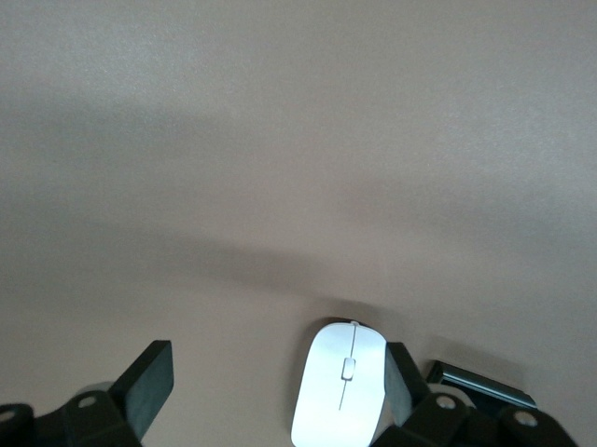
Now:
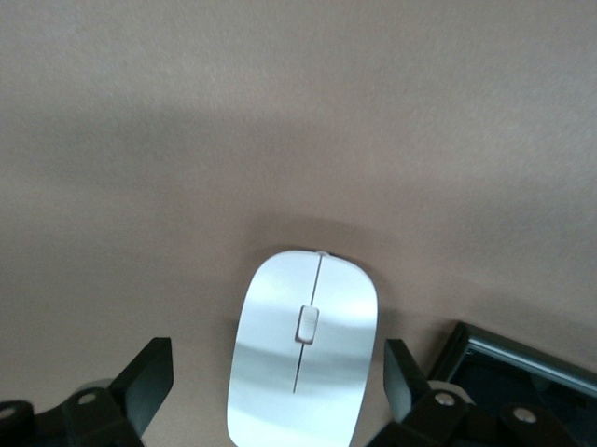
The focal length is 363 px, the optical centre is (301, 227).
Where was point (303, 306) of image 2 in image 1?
[346, 358]
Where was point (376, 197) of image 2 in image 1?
[387, 288]
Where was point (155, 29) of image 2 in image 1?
[249, 185]
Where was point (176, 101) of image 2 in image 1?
[261, 228]
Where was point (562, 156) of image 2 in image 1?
[495, 266]
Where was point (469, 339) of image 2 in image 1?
[443, 373]
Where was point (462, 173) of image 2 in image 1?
[438, 275]
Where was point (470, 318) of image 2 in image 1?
[443, 358]
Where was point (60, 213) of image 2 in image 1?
[172, 296]
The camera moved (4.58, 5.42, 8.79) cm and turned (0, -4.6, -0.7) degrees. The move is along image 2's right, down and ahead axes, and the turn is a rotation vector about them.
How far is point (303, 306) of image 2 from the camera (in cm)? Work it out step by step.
Same point in image 1: (346, 358)
Lens distortion: small
With the camera's turn undone = (346, 358) rotated by (0, 4.6, 0.7) degrees = (374, 360)
Disparity in x = 374 - 303 = 71 px
Pixels from centre = 374 - 301 = 73 px
Depth = (focal length * move right - pixels from centre * move ahead) / disparity = (363 * 4.58 - 73 * 8.79) / 71 = (1662.54 - 641.67) / 71 = 1020.87 / 71 = 14.4 cm
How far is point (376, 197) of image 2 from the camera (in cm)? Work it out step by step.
Same point in image 1: (387, 288)
Lens distortion: small
With the camera's turn undone = (387, 288) rotated by (0, 4.6, 0.7) degrees = (418, 291)
Disparity in y = 291 - 197 = 94 px
Pixels from centre = 291 - 227 = 64 px
Depth = (focal length * move down - pixels from centre * move ahead) / disparity = (363 * 5.42 - 64 * 8.79) / 94 = (1967.46 - 562.56) / 94 = 1404.9 / 94 = 14.9 cm
